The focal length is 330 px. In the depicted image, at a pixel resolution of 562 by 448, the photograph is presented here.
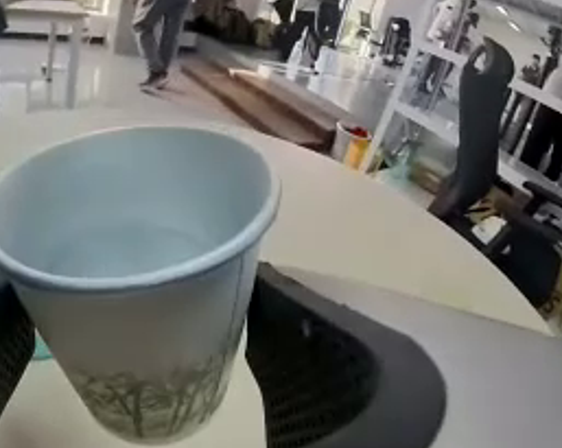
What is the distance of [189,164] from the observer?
0.099 metres

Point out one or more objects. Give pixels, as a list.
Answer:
- white paper cup [134,272]

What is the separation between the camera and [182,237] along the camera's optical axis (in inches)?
4.15

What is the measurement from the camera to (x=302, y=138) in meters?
2.598

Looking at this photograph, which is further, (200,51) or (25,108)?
(200,51)

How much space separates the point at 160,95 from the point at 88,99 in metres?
0.700

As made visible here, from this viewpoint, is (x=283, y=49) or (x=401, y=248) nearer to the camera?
(x=401, y=248)

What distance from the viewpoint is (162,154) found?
0.096m

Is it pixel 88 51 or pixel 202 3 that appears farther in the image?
pixel 202 3

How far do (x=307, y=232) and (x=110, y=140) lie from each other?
1.341ft

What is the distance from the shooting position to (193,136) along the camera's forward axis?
0.317 ft

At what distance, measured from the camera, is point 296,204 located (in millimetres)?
533

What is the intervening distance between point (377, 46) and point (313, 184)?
750.0 centimetres

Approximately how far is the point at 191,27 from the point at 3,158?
14.424 feet

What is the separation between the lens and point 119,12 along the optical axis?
9.151 ft

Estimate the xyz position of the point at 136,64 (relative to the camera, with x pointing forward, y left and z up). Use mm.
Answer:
(3084, 1495, 1712)

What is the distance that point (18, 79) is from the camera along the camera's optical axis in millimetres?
1839

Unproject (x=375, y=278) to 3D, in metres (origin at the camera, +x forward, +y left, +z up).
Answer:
(0.467, -0.120, -0.071)
